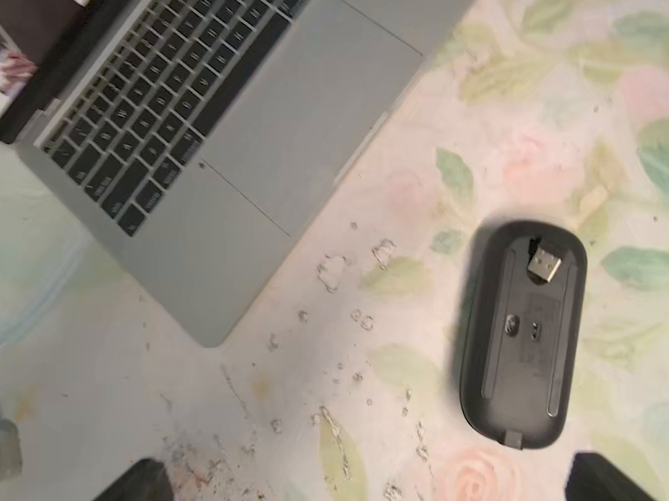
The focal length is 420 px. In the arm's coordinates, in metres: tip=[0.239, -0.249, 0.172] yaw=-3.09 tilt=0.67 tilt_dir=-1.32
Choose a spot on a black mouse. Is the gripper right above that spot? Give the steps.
Black mouse: pixel (523, 335)
Spot straight below the gripper: (412, 366)
Offset right in the picture ≈ 0.061 m
Offset up in the picture ≈ 0.019 m
Picture right, in the arm's axes = (cos(yaw), sin(yaw)) = (cos(-3.09), sin(-3.09)) = (-0.999, -0.052)
Picture up, in the arm's axes = (-sin(yaw), cos(yaw)) = (0.052, -0.999)
Move = offset right * picture right + offset up * picture up = 0.061 * (-0.999, -0.052) + 0.019 * (0.052, -0.999) = (-0.060, -0.022) m
New position = tip + move = (0.239, -0.249) + (-0.060, -0.022) = (0.179, -0.271) m
Length of the move = sqrt((-0.060)^2 + (-0.022)^2) = 0.064 m
Lined up (within 0.02 m)? 0.064 >= 0.02, so no
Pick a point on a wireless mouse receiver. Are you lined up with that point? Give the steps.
Wireless mouse receiver: pixel (544, 264)
Spot straight below the gripper: (412, 366)
Offset right in the picture ≈ 0.074 m
Offset up in the picture ≈ 0.054 m
Picture right, in the arm's axes = (cos(yaw), sin(yaw)) = (cos(-3.09), sin(-3.09)) = (-0.999, -0.052)
Picture up, in the arm's axes = (-sin(yaw), cos(yaw)) = (0.052, -0.999)
Move = offset right * picture right + offset up * picture up = 0.074 * (-0.999, -0.052) + 0.054 * (0.052, -0.999) = (-0.071, -0.058) m
New position = tip + move = (0.239, -0.249) + (-0.071, -0.058) = (0.168, -0.307) m
Length of the move = sqrt((-0.071)^2 + (-0.058)^2) = 0.092 m
Lined up (within 0.02 m)? 0.092 >= 0.02, so no
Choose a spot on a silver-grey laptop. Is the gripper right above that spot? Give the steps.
Silver-grey laptop: pixel (301, 115)
Spot straight below the gripper: (412, 366)
Offset right in the picture ≈ -0.069 m
Offset up in the picture ≈ 0.151 m
Picture right, in the arm's axes = (cos(yaw), sin(yaw)) = (cos(-3.09), sin(-3.09)) = (-0.999, -0.052)
Picture up, in the arm's axes = (-sin(yaw), cos(yaw)) = (0.052, -0.999)
Move = offset right * picture right + offset up * picture up = -0.069 * (-0.999, -0.052) + 0.151 * (0.052, -0.999) = (0.077, -0.147) m
New position = tip + move = (0.239, -0.249) + (0.077, -0.147) = (0.316, -0.396) m
Length of the move = sqrt(0.077^2 + (-0.147)^2) = 0.166 m
Lined up (within 0.02 m)? 0.166 >= 0.02, so no
